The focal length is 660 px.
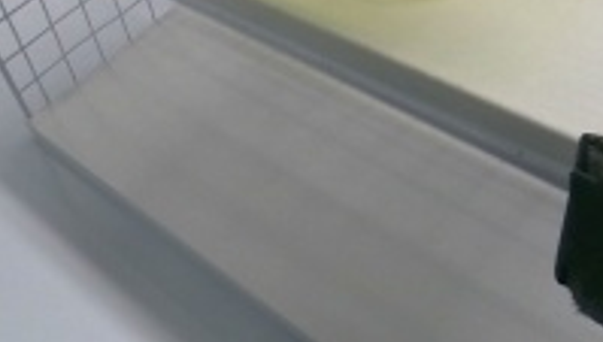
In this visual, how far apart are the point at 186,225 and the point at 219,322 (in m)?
0.05

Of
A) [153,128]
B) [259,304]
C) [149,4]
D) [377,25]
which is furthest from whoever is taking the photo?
[149,4]

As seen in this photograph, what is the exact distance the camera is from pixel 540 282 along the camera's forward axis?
32.0cm

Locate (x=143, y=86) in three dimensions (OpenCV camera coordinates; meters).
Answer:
(-0.103, -0.055, 0.418)

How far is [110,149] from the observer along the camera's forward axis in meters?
0.39

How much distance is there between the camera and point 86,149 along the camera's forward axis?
0.39 meters

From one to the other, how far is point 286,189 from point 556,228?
0.430 ft

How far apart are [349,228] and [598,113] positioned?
21.4 centimetres

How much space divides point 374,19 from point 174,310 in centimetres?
22.4

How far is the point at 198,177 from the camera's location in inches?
14.53

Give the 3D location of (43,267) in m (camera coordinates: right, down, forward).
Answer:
(-0.144, 0.055, 0.356)

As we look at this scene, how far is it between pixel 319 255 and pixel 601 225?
0.25 m

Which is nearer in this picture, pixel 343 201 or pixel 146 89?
pixel 343 201

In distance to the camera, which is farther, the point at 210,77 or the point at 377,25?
the point at 210,77

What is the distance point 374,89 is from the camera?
0.16m

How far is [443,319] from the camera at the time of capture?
31.1 centimetres

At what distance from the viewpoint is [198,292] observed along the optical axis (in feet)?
1.12

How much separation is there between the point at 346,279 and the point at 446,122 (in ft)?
0.61

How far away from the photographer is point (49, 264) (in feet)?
1.17

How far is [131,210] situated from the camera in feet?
1.20

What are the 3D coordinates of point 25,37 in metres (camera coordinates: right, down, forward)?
(-0.214, -0.103, 0.482)

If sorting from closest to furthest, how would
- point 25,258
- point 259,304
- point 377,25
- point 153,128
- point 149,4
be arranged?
1. point 377,25
2. point 259,304
3. point 25,258
4. point 153,128
5. point 149,4
